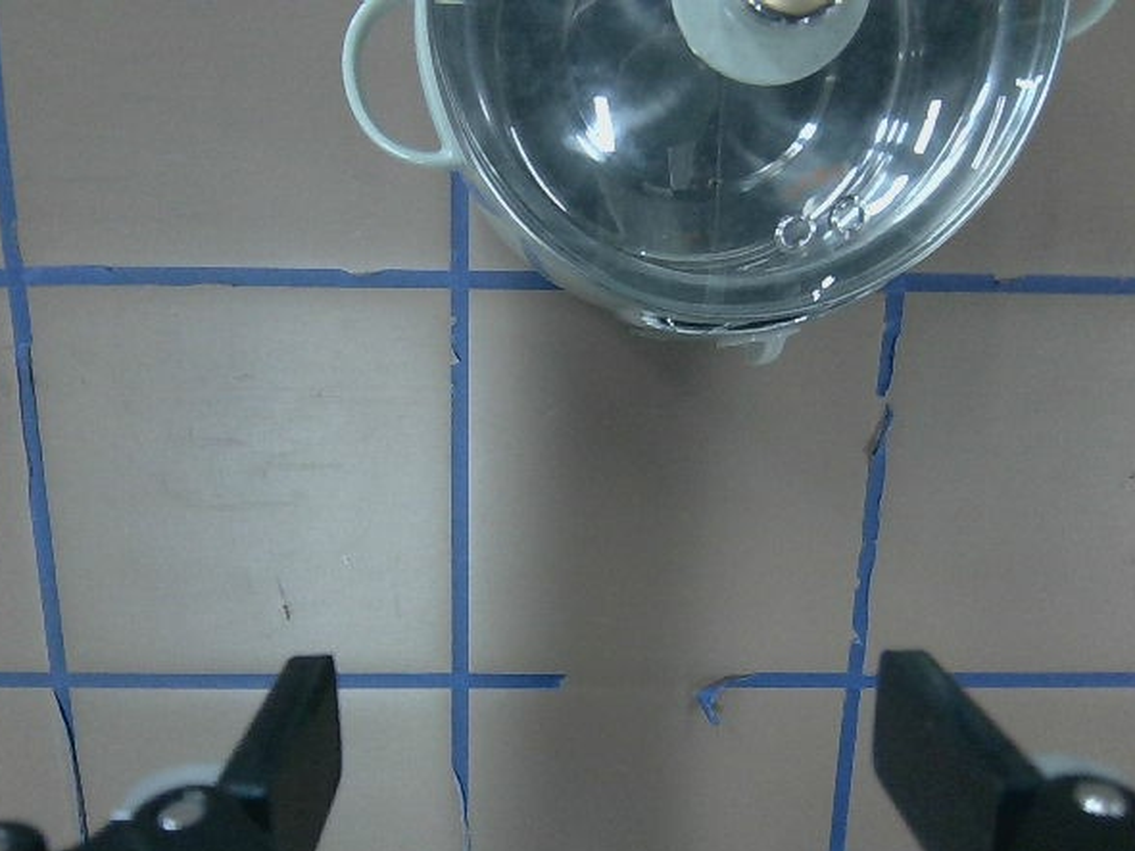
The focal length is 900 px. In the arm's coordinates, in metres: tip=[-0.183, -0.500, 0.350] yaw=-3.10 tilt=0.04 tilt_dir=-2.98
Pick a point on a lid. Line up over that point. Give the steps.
Lid: at (730, 162)
Going straight down, the gripper lands at: (549, 403)
Offset right in the image ≈ 0.088 m
Offset up in the image ≈ 0.121 m
Image right, in the arm's axes = (cos(yaw), sin(yaw)) = (cos(-3.10), sin(-3.10)) = (-0.999, -0.042)
Image up, in the arm's axes = (-sin(yaw), cos(yaw)) = (0.042, -0.999)
Move = offset right * image right + offset up * image up = 0.088 * (-0.999, -0.042) + 0.121 * (0.042, -0.999) = (-0.083, -0.125) m
Target = tip + move = (-0.183, -0.500) + (-0.083, -0.125) = (-0.266, -0.625) m
Distance to move = sqrt((-0.083)^2 + (-0.125)^2) = 0.150 m
Lined up before the move (within 0.02 m)? 0.150 >= 0.02, so no
